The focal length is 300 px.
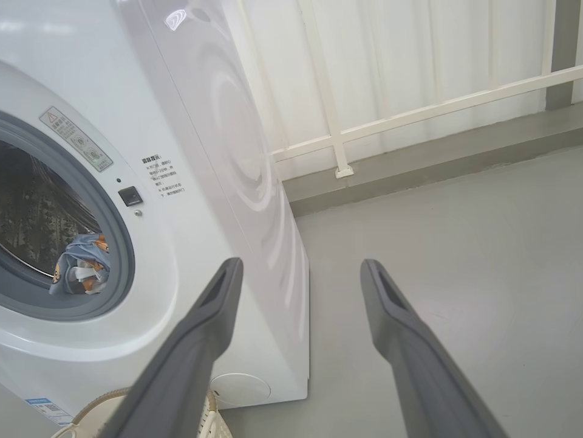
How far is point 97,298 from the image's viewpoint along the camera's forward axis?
0.450 m

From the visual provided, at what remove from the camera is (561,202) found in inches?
32.37

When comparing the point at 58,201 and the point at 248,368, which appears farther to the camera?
the point at 58,201

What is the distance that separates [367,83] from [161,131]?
1.073m

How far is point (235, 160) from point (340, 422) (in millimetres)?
486

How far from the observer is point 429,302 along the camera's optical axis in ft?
2.199

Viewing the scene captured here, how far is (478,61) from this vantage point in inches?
44.65

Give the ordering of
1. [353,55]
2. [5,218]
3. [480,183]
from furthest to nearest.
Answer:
1. [353,55]
2. [480,183]
3. [5,218]

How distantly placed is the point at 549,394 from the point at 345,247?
0.608 meters

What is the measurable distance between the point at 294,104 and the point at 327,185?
350 millimetres

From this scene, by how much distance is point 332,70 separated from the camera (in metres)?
1.182

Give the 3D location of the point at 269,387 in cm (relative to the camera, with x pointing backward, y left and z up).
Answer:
(-51.1, 4.0, -30.2)

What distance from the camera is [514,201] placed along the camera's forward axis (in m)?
0.898

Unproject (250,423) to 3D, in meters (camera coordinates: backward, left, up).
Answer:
(-0.544, 0.081, -0.397)

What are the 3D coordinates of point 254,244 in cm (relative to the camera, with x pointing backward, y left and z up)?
(-46.0, 5.8, -4.0)

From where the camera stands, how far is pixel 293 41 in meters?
1.137

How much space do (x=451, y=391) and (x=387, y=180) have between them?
1177mm

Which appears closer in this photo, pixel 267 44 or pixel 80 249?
pixel 80 249

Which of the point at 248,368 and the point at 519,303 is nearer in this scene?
the point at 248,368

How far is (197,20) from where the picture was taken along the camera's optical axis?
0.449m

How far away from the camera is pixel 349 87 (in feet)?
3.954

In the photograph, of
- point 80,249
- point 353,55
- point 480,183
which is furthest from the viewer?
point 353,55

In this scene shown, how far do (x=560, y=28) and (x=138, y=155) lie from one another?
145.9 centimetres
